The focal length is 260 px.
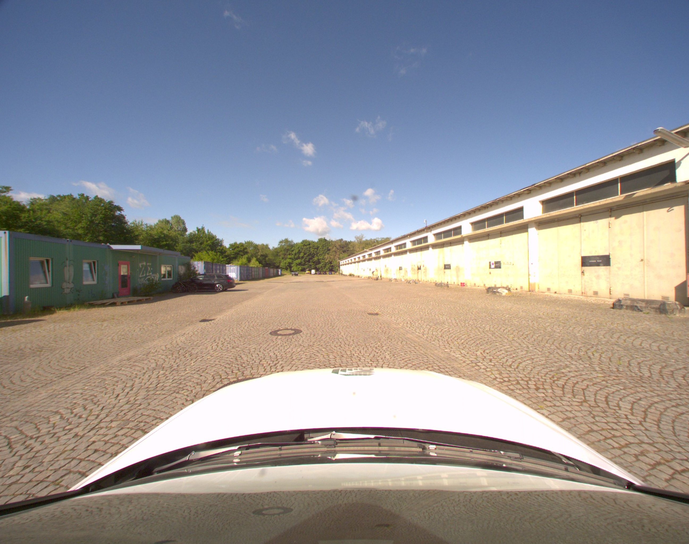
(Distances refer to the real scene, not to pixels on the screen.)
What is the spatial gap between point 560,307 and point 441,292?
7174 millimetres

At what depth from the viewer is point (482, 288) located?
1764 centimetres

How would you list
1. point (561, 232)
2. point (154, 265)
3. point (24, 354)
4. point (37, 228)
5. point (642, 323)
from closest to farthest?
point (24, 354) < point (642, 323) < point (561, 232) < point (154, 265) < point (37, 228)

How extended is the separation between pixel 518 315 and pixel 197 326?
9.60 metres

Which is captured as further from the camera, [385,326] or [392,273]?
[392,273]

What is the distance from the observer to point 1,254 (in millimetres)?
9136

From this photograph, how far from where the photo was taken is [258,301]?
46.6 feet

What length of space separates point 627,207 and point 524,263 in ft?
17.2

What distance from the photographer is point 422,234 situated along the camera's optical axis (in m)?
27.6

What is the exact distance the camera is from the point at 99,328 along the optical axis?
7514 mm

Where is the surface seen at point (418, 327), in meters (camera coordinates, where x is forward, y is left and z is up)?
(7.08, -1.90, -1.54)

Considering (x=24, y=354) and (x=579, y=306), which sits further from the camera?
(x=579, y=306)

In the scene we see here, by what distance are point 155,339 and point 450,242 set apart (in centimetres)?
2150

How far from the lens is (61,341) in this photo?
6.00 m

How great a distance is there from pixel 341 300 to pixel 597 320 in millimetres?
9880

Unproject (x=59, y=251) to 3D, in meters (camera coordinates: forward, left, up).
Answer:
(11.07, 12.45, 0.79)

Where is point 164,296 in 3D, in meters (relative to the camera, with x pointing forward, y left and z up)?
(16.58, 11.86, -1.67)

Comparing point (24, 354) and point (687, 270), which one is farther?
point (687, 270)

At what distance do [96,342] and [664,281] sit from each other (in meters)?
17.0

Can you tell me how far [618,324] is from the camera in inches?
248

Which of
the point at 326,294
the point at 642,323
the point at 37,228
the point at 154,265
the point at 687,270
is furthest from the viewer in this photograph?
the point at 37,228

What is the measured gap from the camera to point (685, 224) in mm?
8371

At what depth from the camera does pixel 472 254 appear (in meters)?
19.4
